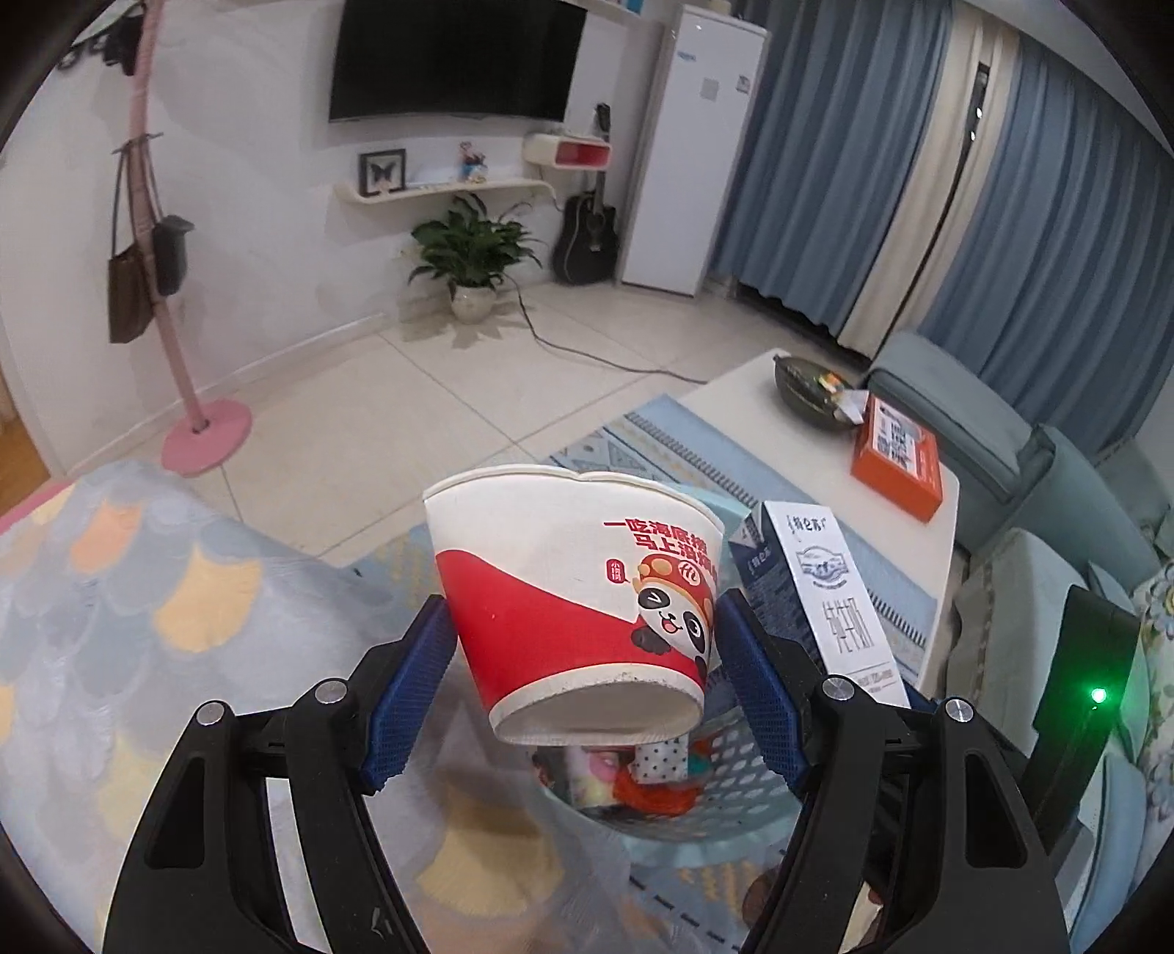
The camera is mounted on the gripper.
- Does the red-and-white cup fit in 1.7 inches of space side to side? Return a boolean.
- False
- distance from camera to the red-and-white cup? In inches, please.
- Approximately 4 inches.
